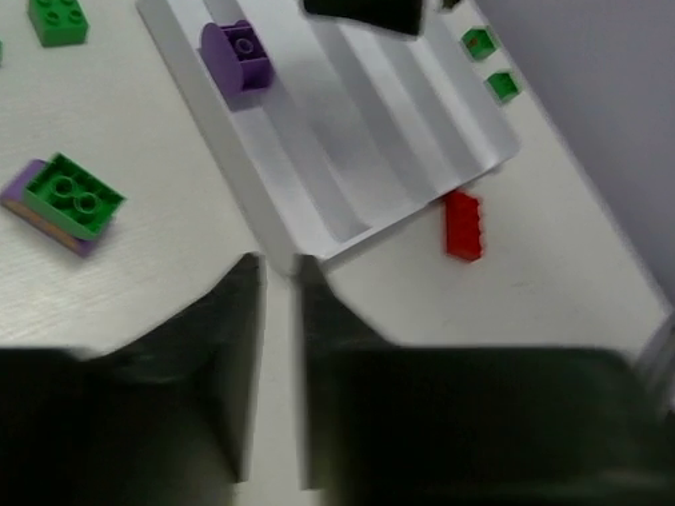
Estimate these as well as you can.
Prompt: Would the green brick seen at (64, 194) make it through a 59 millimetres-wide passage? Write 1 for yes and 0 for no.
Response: 1

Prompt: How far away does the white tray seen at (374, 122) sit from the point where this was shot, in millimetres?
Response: 494 millimetres

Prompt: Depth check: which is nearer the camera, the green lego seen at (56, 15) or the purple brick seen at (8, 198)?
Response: the purple brick

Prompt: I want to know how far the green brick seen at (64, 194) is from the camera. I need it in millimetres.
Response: 311 millimetres

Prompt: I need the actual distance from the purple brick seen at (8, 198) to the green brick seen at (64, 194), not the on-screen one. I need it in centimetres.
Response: 3.2 centimetres

